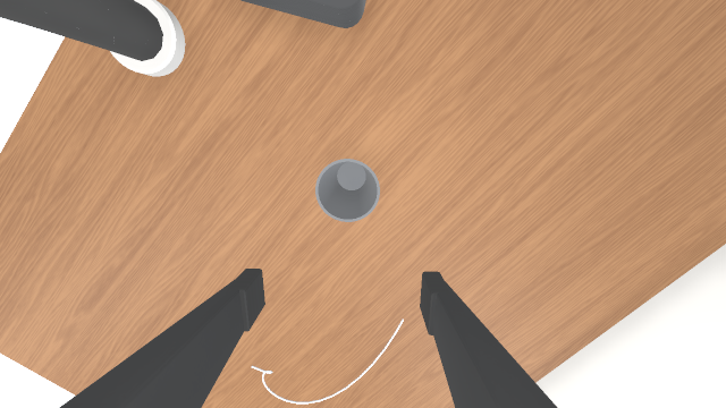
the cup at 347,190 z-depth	37.8 cm.
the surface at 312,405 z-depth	49.3 cm.
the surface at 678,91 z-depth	35.3 cm.
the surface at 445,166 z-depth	37.8 cm.
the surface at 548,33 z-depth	33.5 cm.
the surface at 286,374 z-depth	47.4 cm.
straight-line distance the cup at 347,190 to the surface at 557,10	35.5 cm.
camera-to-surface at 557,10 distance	32.8 cm.
